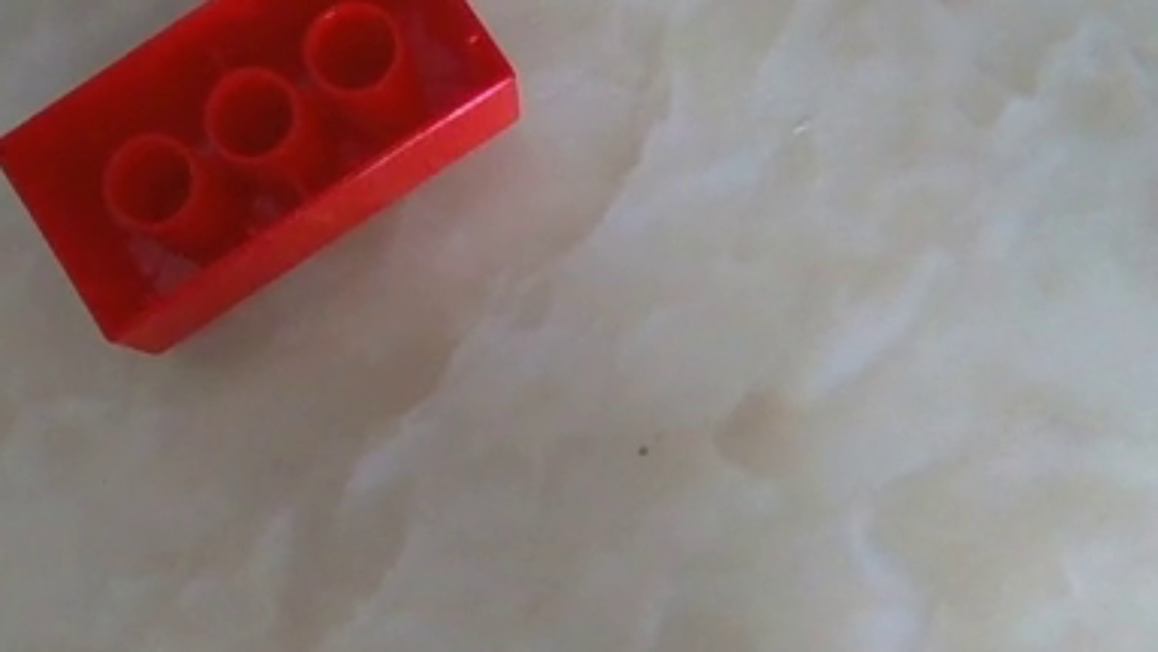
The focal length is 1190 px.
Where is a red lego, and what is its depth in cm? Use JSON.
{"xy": [294, 104], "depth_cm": 15.7}
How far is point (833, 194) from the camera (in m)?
0.174
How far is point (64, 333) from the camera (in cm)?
17.9
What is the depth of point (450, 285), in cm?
17.6
